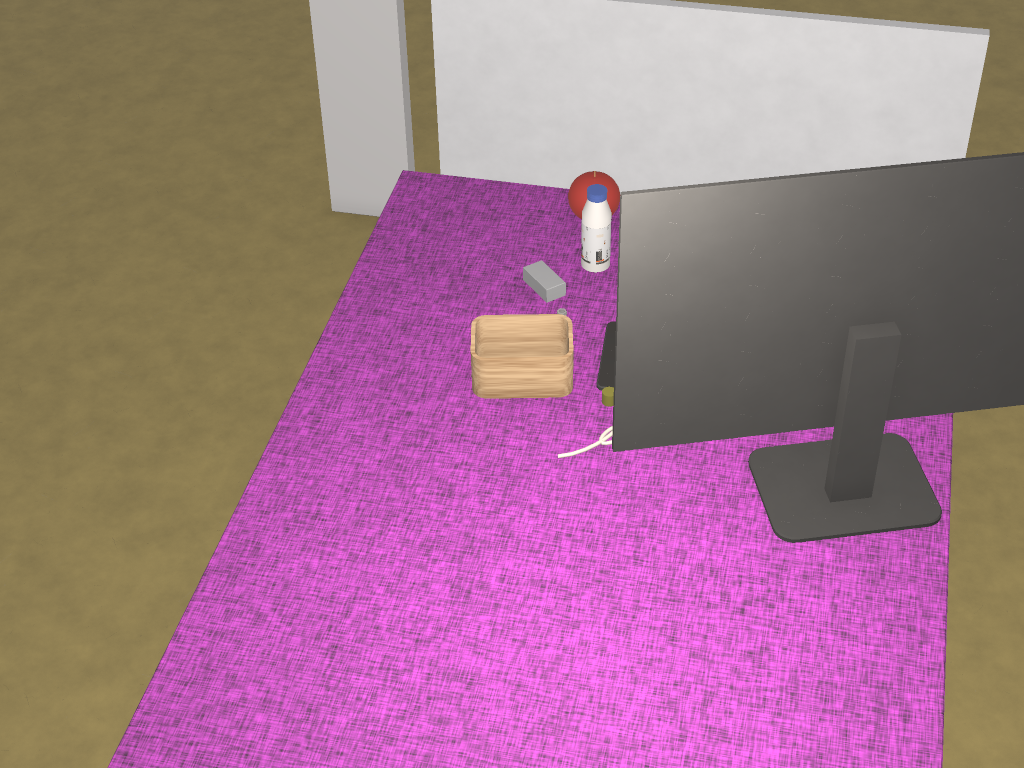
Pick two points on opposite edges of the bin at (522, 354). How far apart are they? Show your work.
True size ≈ 12.2 cm
Edge pixels: (522, 314), (522, 397)
Size in the image = 397 − 314 = 83 px
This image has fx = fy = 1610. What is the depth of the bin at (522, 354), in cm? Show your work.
Distance = focal length × true size / size in the image = 1610 × 12.2 / 83 = 236.7 cm
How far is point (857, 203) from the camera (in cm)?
179.0
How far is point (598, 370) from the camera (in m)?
2.283
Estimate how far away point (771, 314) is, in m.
1.877
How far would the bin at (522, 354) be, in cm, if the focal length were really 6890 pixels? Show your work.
Distance = focal length × true size / size in the image = 6890 × 12.2 / 83 = 1012.7 cm
